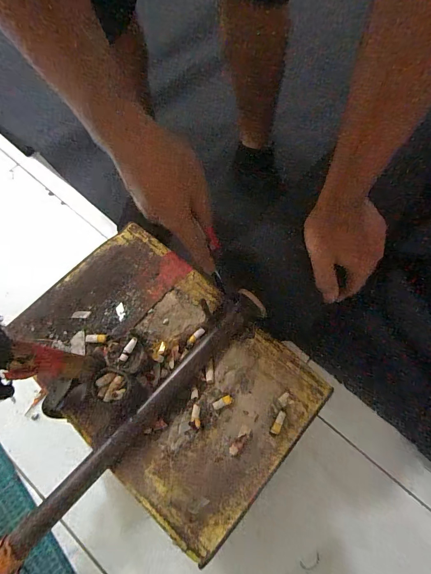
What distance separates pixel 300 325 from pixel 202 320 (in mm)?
345

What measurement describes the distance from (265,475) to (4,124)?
97.6 cm

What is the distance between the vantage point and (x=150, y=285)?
1.398 ft

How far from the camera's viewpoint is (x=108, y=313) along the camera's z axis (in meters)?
0.410

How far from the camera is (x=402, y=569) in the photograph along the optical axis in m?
0.500

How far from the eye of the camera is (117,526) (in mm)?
493

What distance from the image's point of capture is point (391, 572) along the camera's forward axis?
0.498m

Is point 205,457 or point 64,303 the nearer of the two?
point 205,457

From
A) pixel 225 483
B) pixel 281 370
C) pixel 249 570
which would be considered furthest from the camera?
pixel 249 570

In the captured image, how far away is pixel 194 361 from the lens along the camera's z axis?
0.394m

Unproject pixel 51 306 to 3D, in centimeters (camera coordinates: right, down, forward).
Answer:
(-20.4, 2.4, 41.0)

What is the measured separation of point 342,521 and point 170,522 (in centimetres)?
33.6

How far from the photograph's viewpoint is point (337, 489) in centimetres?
53.8

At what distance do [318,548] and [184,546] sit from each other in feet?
0.989

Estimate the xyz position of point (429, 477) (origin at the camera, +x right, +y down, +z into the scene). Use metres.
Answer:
(0.354, 0.316, 0.546)

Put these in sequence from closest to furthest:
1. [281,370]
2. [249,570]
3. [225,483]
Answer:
1. [225,483]
2. [281,370]
3. [249,570]

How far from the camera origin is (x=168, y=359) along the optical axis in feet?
1.303

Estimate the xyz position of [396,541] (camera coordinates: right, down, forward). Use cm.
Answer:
(28.1, 39.6, 51.3)

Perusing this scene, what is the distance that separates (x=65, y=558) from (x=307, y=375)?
1.551 ft

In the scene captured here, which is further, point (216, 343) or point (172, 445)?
point (216, 343)

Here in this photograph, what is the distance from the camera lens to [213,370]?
0.389 m

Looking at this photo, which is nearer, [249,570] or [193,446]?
[193,446]

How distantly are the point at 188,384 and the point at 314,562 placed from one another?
0.376m
